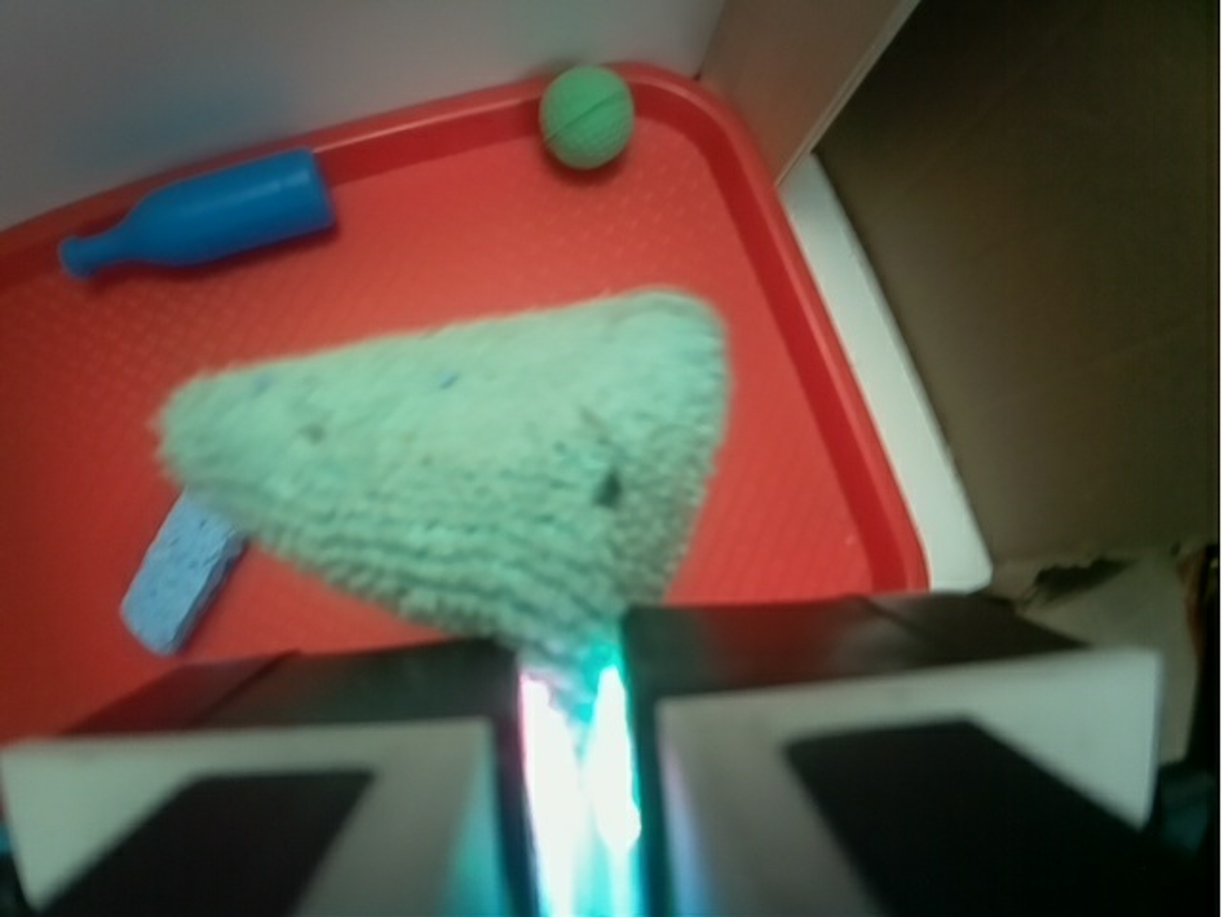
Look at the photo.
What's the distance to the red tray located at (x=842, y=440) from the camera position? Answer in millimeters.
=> 293 mm
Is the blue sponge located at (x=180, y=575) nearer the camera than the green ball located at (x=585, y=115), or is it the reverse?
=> The blue sponge
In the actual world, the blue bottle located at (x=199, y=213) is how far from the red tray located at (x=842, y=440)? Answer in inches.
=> 11.8 in
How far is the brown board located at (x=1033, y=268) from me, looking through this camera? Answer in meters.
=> 0.238 m
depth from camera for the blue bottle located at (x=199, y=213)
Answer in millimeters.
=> 253 mm
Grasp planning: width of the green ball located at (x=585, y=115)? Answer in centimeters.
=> 4.3 cm
